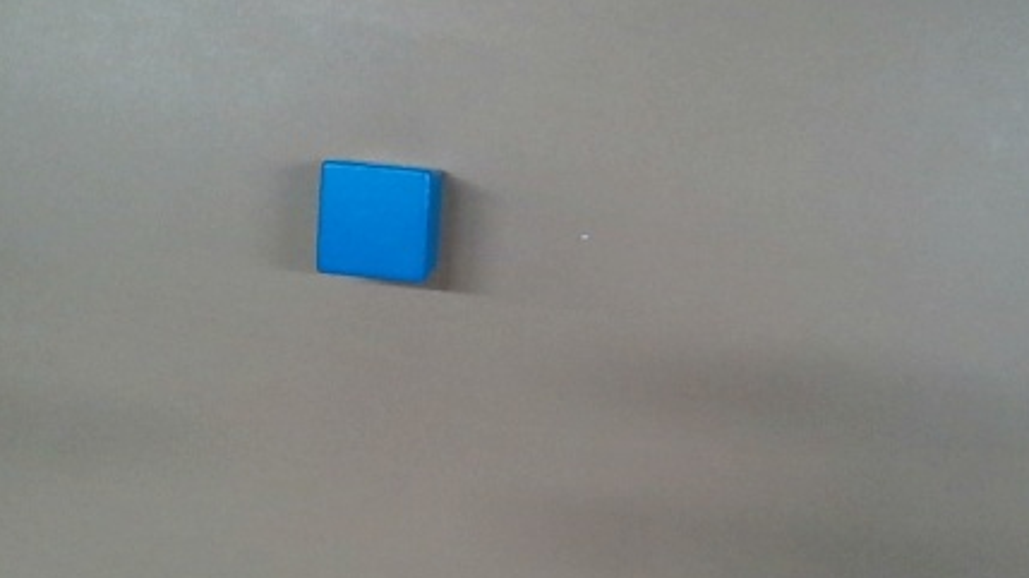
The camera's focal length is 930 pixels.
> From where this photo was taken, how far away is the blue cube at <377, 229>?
41.2 cm
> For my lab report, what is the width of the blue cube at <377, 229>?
5.2 cm
